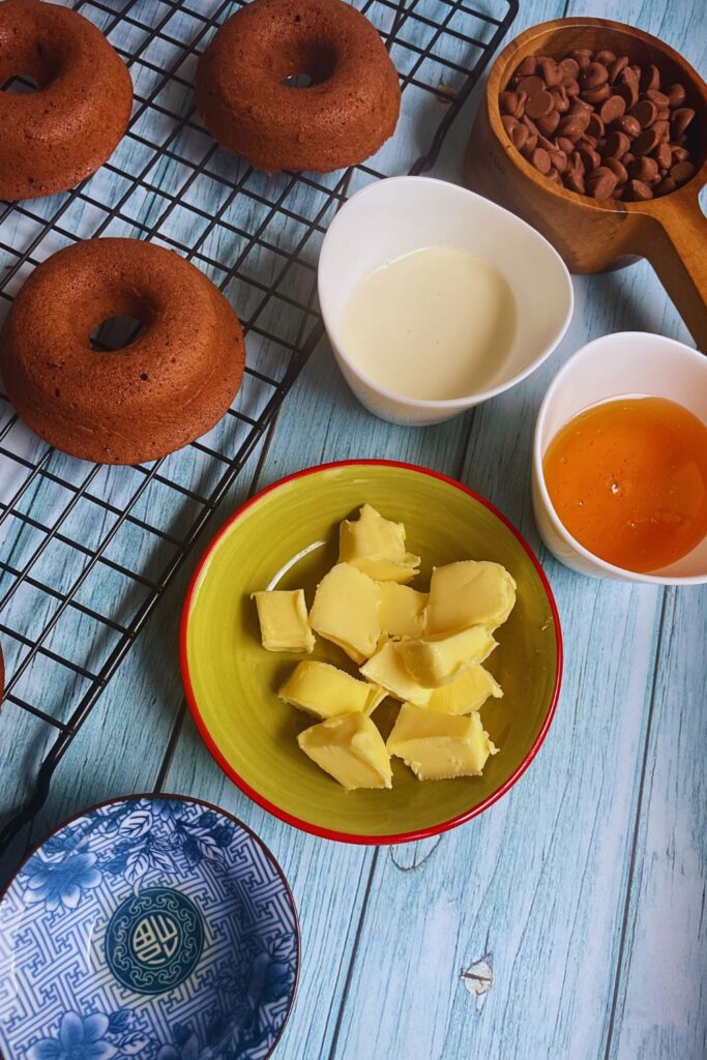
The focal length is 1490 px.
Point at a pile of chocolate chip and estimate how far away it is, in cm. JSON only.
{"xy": [599, 124], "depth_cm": 50.7}
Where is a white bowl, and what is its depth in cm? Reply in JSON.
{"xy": [455, 226], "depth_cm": 50.1}
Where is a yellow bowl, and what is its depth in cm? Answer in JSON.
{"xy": [257, 673], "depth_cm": 47.2}
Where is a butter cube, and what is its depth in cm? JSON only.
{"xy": [440, 743], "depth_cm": 45.6}
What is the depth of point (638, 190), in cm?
49.4
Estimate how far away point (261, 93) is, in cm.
49.7
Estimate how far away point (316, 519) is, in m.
0.483
